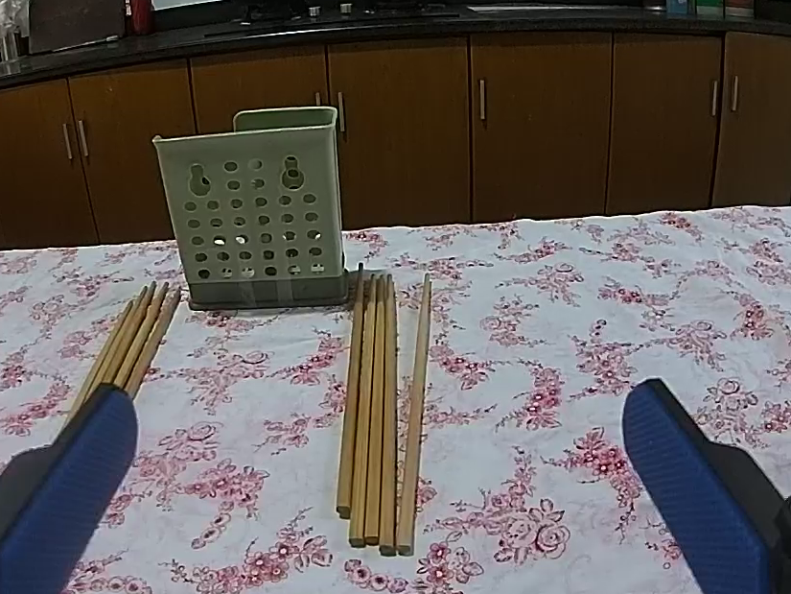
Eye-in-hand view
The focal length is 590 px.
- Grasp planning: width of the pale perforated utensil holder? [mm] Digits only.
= 132
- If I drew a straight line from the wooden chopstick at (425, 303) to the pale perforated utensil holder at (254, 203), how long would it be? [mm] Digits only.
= 151
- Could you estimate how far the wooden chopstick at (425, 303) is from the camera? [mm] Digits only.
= 455
